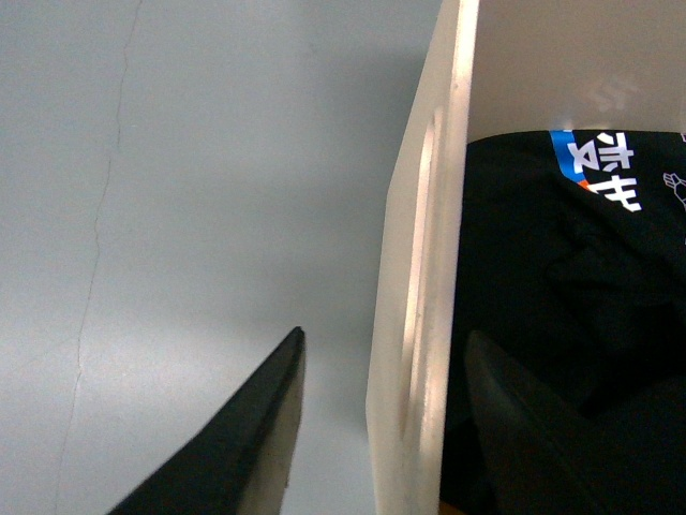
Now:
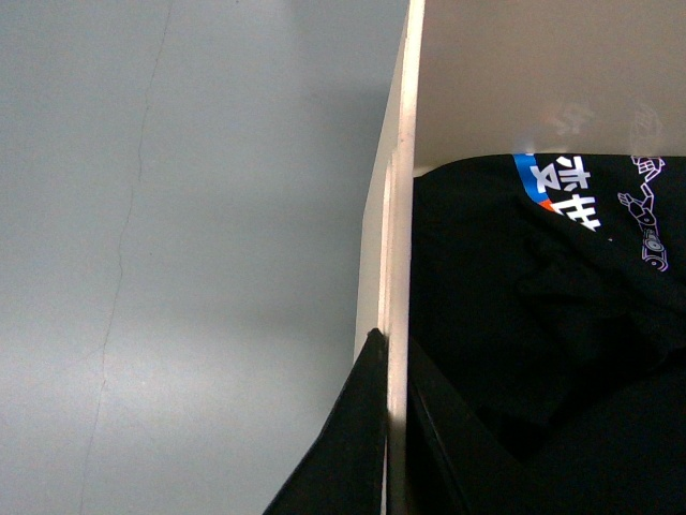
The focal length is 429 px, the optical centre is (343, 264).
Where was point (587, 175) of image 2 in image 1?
[630, 153]
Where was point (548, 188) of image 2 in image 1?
[585, 168]
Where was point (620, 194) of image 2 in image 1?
[665, 175]
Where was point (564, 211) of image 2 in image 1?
[602, 193]
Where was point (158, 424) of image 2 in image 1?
[140, 420]
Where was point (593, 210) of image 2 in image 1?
[633, 193]
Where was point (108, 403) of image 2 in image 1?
[85, 396]
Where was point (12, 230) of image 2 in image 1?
out of view
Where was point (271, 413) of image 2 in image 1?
hidden
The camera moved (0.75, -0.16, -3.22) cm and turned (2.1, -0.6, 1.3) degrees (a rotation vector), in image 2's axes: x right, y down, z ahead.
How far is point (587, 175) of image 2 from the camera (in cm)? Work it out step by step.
In image 1: (630, 153)
Lens distortion: small
Corrected for the turn = (630, 153) rotated by (-2.1, 0.6, -1.3) degrees = (631, 162)
Parallax in x = 631 - 587 = 44 px
Pixels from centre = 631 - 343 = 288 px
Depth = (focal length * move right - pixels from centre * move ahead) / parallax = (429 * 0.75 - 288 * (-3.22)) / 44 = (321.75 - (-927.36)) / 44 = 1249.11 / 44 = 28.4 cm
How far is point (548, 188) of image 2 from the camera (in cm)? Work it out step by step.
In image 1: (585, 168)
Lens distortion: small
Corrected for the turn = (585, 168) rotated by (-2.1, 0.6, -1.3) degrees = (587, 178)
Parallax in x = 587 - 548 = 39 px
Pixels from centre = 587 - 343 = 244 px
Depth = (focal length * move right - pixels from centre * move ahead) / parallax = (429 * 0.75 - 244 * (-3.22)) / 39 = (321.75 - (-785.68)) / 39 = 1107.43 / 39 = 28.4 cm
